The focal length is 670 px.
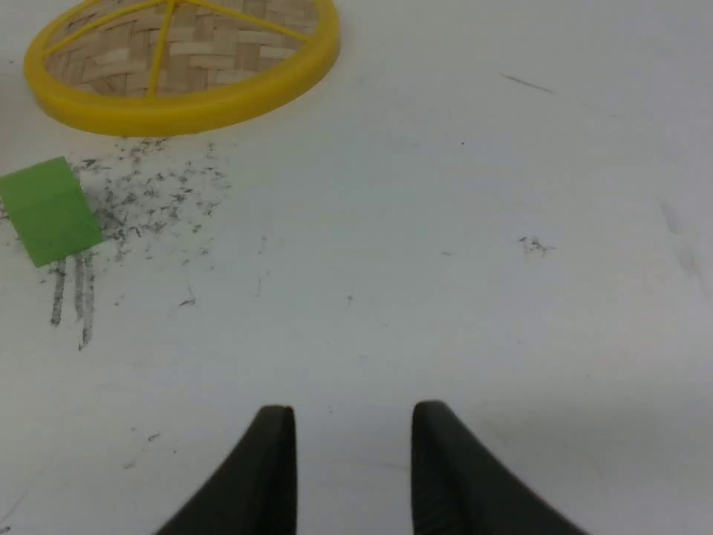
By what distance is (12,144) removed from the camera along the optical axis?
40.2 cm

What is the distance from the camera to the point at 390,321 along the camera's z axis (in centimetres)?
28.4

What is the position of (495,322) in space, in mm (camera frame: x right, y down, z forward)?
(57, 23, 281)

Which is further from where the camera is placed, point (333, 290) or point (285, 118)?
point (285, 118)

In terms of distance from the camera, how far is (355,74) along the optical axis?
439mm

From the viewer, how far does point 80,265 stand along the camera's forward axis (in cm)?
32.0

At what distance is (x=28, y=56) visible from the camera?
44.7 cm

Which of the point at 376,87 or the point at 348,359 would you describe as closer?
the point at 348,359

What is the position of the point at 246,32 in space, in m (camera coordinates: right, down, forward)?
(-0.072, -0.152, 0.437)

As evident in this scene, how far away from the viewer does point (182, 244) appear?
327 mm

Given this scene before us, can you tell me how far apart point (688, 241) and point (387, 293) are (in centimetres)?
13.7

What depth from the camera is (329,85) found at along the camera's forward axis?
43.1 centimetres

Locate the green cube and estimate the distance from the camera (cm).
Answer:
(50, 211), 30.9 cm

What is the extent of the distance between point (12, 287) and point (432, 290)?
0.642ft

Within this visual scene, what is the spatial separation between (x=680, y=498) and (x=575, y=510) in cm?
3.4

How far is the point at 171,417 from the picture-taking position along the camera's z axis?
0.254 metres

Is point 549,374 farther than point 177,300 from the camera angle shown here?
No

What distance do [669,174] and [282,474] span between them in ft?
1.015
